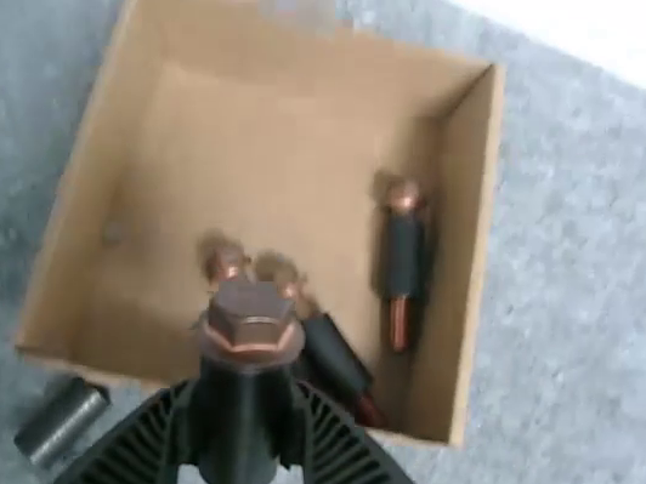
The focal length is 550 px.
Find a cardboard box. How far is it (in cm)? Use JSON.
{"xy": [234, 121], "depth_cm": 26.0}
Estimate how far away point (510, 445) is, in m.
0.23
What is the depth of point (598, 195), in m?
0.27
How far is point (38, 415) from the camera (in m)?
0.21
